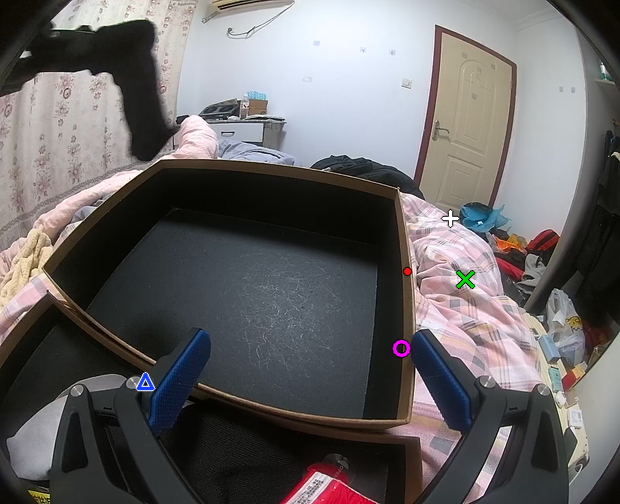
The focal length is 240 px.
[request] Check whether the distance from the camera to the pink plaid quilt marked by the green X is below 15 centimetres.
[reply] nope
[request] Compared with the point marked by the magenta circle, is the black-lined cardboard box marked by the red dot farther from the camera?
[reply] yep
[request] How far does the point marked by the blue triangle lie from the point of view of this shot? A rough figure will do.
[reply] 6 centimetres
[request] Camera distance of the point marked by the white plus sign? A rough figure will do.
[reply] 67 centimetres
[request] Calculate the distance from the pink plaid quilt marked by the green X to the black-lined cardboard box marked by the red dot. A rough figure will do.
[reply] 21 centimetres
